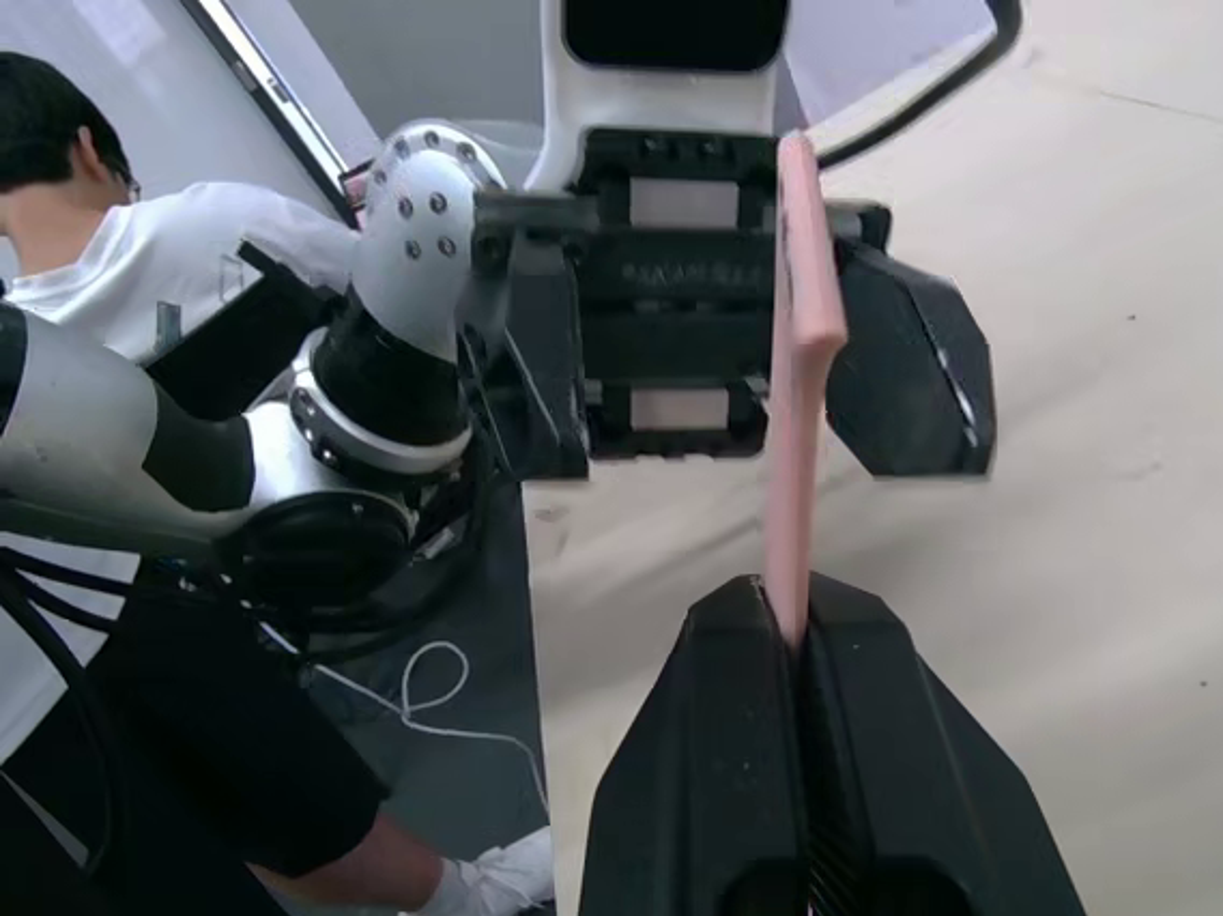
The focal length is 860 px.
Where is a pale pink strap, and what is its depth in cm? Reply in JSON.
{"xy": [809, 312], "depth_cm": 6.7}
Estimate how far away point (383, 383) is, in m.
0.296
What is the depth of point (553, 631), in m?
0.380
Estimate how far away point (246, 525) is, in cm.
31.3
